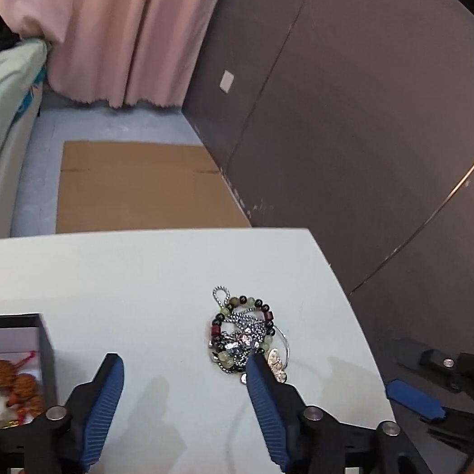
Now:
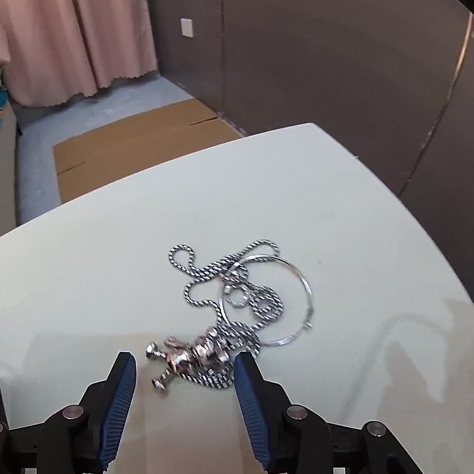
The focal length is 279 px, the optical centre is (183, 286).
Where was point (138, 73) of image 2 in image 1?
[164, 103]
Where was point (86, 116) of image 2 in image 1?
[102, 124]
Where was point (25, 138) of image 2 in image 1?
[41, 121]
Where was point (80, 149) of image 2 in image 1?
[88, 155]
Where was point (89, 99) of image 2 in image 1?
[111, 110]
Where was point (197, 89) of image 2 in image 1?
[210, 140]
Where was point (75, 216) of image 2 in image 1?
[134, 246]
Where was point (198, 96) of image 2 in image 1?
[208, 146]
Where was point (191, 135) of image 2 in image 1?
[191, 181]
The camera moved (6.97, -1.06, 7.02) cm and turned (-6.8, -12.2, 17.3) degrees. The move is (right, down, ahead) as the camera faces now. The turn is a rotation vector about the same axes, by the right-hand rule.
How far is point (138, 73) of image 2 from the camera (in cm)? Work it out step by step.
Match in image 1: (164, 103)
Lens distortion: too large to triangulate
Depth ≈ 113.8 cm
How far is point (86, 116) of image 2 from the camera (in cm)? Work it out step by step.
Match in image 1: (102, 124)
Lens distortion: too large to triangulate
Depth ≈ 108.9 cm
